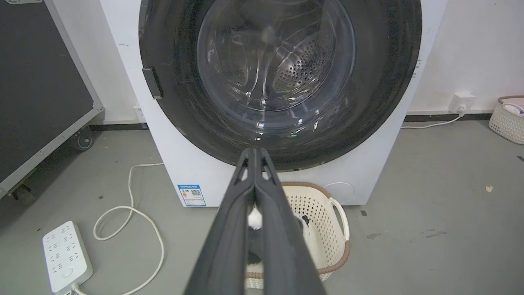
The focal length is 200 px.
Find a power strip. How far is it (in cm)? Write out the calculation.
Position in the image: (66, 256)
Endpoints: (46, 265), (86, 250)
Size in the image = √((86 - 46)² + (265 - 250)²) = 43 px
Real size ≈ 11.5 cm
Distance = focal length × real size / size in the image = 200 × 11.5 / 43 = 53.5 cm
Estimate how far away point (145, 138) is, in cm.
109.3
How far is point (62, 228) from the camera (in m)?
0.639
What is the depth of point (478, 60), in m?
0.853
